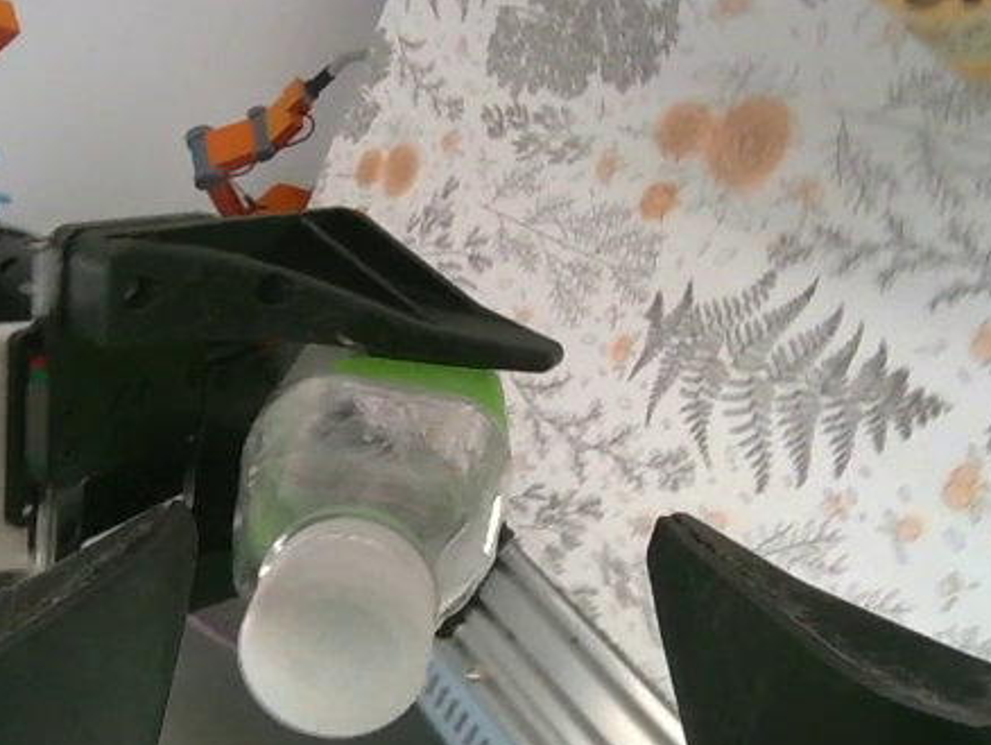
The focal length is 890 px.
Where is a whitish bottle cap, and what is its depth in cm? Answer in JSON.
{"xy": [338, 630], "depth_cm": 14.4}
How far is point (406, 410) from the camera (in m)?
0.19
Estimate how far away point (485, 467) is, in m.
0.19
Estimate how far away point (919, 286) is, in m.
0.37
